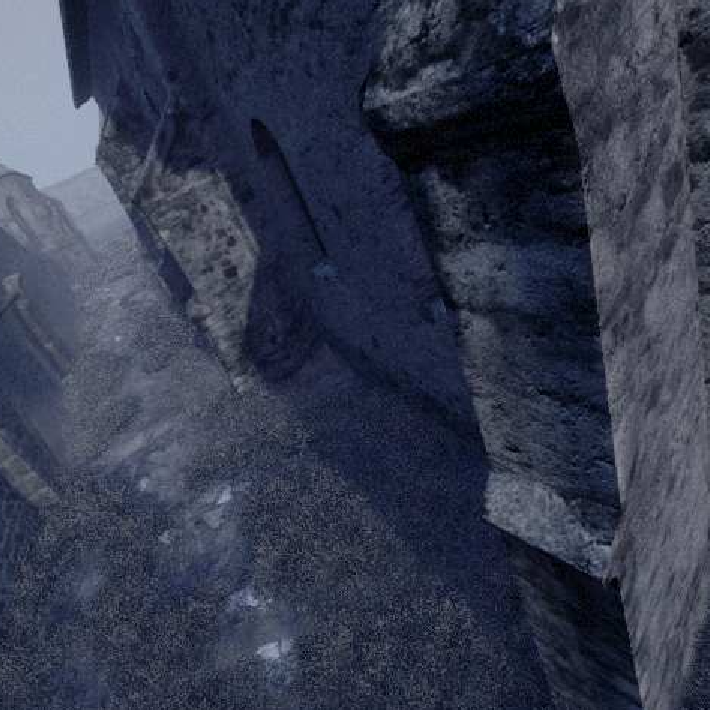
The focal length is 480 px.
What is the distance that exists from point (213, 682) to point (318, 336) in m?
5.57

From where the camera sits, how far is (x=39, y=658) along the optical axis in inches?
208

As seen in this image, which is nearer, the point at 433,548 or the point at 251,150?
the point at 433,548

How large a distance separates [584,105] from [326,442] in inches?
229

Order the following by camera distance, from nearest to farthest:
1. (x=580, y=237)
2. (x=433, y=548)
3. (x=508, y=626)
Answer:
1. (x=580, y=237)
2. (x=508, y=626)
3. (x=433, y=548)

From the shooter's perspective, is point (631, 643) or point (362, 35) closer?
point (631, 643)

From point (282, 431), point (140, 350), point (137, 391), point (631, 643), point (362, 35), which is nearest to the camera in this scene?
point (631, 643)

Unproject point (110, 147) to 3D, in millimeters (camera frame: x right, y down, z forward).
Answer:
(-5230, -4425, 9984)

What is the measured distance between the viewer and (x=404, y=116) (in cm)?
158

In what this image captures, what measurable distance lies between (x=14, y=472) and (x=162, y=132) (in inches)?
231

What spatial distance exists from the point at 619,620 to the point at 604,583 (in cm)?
41

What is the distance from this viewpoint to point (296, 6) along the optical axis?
3603mm

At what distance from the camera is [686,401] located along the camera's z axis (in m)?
2.51

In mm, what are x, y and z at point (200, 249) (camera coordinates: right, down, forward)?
(-2416, -1641, 7367)

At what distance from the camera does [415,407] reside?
6269 mm

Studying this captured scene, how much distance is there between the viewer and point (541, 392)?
196cm

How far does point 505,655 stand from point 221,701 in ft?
8.00

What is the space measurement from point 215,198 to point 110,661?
6.11m

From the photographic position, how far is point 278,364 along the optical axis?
28.0 feet

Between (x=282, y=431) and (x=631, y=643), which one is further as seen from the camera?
(x=282, y=431)

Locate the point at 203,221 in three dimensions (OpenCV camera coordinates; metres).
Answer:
(-2.34, -2.06, 7.27)

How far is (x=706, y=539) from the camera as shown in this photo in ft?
10.4

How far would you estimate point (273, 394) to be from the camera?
8.23 metres
